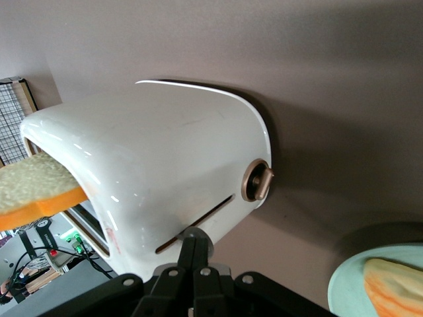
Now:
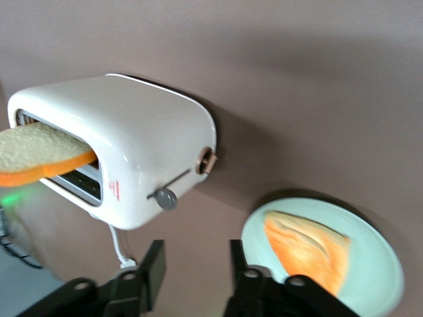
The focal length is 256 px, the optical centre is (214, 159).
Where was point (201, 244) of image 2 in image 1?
hidden
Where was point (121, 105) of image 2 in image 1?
[124, 114]
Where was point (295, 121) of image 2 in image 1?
[412, 99]
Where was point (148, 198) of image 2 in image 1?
[159, 251]
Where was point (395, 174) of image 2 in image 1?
out of view
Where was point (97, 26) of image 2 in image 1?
[122, 30]
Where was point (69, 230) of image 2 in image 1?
hidden
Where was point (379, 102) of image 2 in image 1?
out of view
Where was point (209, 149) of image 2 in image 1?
[261, 163]
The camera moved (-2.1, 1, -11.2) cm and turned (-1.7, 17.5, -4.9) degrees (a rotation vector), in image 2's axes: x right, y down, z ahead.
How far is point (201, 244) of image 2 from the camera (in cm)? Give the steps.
In image 1: hidden, so can't triangulate
Estimated depth: about 46.7 cm
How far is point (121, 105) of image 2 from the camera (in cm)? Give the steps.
In image 1: (124, 114)
Lens distortion: small
Without the rotation = (124, 114) rotated by (1.7, -17.5, 4.9) degrees = (27, 85)
Parallax in x = 27 - 121 = -94 px
Pixels from centre = 27 - 214 = -187 px
Depth = (focal length * move right - pixels from centre * move ahead) / parallax = (256 * (-2.1) - (-187) * (-11.2)) / (-94) = (-537.6 - 2094.4) / (-94) = -2632 / (-94) = 28.0 cm
